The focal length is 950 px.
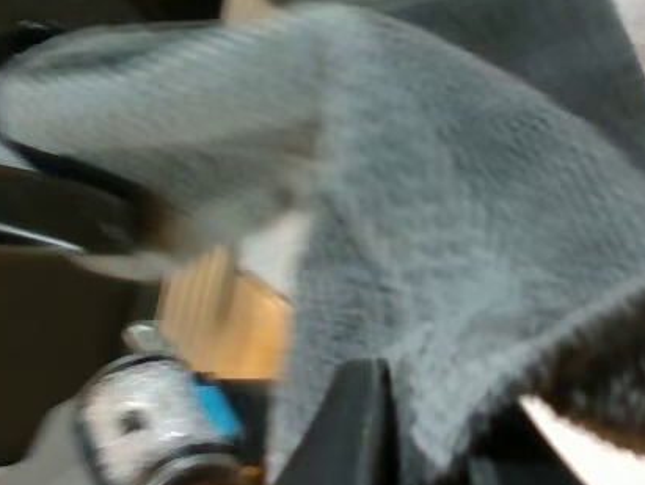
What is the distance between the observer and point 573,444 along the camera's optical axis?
42.9 cm

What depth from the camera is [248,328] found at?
2.215 feet

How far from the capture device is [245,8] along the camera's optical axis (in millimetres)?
689

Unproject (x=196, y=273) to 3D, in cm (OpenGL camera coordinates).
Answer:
(-9.6, -2.4, -73.6)

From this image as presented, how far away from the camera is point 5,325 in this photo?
1.370 metres

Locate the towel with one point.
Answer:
(484, 211)

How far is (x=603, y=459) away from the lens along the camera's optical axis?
1.364ft

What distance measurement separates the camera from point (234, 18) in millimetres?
702

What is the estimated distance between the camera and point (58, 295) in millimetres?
1389

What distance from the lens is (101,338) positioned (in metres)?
1.450
